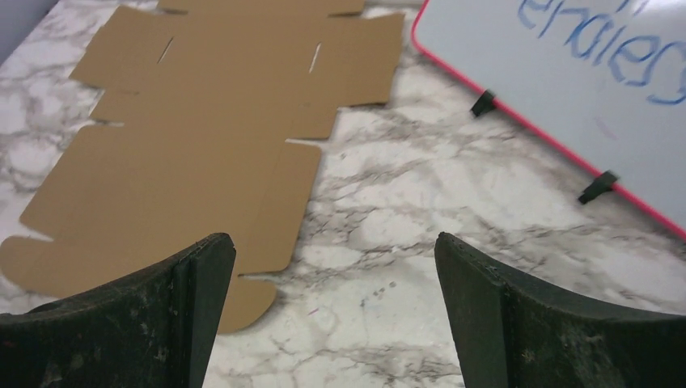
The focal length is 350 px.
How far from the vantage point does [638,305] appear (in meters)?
0.319

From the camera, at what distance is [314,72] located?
504 mm

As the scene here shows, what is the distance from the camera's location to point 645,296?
321 millimetres

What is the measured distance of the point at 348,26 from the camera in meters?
0.541

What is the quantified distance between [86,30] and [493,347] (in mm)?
813

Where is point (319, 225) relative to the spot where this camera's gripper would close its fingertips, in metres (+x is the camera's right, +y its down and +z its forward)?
(-0.023, 0.015, 0.245)

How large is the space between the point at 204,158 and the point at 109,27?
0.348 m

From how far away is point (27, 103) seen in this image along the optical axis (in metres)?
0.554

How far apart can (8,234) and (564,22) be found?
2.287 ft

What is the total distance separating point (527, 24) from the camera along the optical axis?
1.233 feet

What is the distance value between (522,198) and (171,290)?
14.67 inches

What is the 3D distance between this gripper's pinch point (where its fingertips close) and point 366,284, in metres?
0.223

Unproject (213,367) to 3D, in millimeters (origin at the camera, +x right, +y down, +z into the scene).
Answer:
(-129, 167, 340)

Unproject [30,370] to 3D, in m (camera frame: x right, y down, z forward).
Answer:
(-0.051, 0.028, 0.056)

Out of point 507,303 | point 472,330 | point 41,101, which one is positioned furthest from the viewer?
point 41,101

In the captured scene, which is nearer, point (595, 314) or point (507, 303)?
point (595, 314)

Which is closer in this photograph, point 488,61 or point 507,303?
point 507,303

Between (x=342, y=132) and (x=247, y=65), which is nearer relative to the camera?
(x=342, y=132)

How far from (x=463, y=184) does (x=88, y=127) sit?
532 mm

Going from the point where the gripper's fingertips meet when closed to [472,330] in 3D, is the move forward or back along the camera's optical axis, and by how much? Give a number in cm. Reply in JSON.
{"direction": "back", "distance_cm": 4.3}

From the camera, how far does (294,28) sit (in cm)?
55.5

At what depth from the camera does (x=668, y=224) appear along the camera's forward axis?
323 mm

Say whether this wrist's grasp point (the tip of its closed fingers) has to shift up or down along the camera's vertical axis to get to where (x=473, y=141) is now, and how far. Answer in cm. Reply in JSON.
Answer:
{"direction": "up", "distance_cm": 8.5}

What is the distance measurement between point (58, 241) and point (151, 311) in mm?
458

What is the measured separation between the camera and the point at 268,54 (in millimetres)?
535

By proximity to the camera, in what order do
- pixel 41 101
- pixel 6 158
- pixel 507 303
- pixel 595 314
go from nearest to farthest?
pixel 595 314 → pixel 507 303 → pixel 6 158 → pixel 41 101

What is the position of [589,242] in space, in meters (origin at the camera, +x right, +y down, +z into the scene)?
(0.245, 0.046, 0.349)
